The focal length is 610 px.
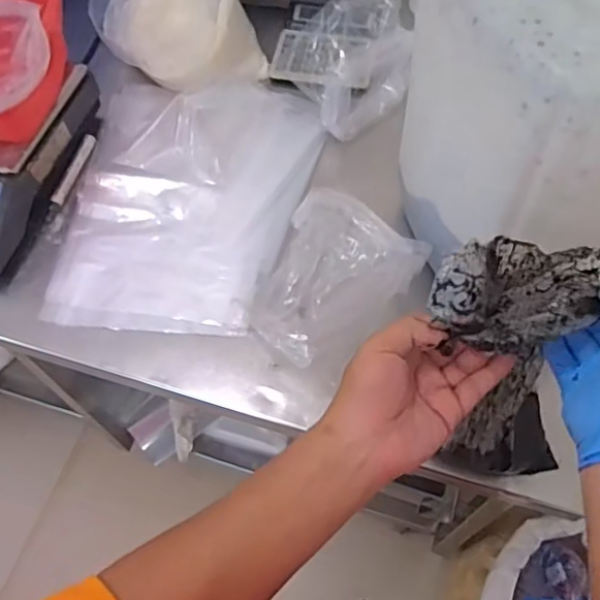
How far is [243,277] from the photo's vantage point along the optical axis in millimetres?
779

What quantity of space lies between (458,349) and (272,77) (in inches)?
25.88

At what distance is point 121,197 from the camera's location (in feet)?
2.730

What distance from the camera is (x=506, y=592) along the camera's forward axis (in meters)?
0.884

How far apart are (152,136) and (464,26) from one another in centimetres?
46.4

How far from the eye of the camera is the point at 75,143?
2.865 ft

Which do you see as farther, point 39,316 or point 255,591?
point 39,316

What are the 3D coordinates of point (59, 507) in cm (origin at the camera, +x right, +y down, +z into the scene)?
(-57.9, 50.4, 149.1)

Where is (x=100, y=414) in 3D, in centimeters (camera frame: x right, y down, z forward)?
(-43.7, 25.5, 136.7)

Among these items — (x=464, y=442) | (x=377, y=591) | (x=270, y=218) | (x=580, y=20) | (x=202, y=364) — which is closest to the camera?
(x=580, y=20)

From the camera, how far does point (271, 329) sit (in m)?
0.660

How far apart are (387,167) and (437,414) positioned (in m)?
0.516

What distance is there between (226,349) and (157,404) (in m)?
0.699

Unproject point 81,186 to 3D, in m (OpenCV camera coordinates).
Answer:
(-0.292, -0.150, 0.845)

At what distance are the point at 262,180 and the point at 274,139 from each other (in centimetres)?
9.1

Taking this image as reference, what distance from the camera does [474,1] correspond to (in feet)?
1.557

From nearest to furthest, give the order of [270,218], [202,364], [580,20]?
[580,20], [202,364], [270,218]

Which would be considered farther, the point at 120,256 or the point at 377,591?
the point at 377,591

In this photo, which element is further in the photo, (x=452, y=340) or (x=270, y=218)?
(x=270, y=218)

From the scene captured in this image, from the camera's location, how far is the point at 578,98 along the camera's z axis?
424 millimetres

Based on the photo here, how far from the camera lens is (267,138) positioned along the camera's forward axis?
2.884 feet

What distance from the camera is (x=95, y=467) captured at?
1.478 m

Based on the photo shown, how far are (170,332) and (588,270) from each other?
1.526ft
